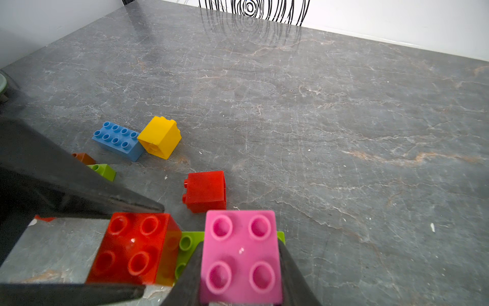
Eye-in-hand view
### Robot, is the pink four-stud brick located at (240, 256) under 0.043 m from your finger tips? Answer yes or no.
Yes

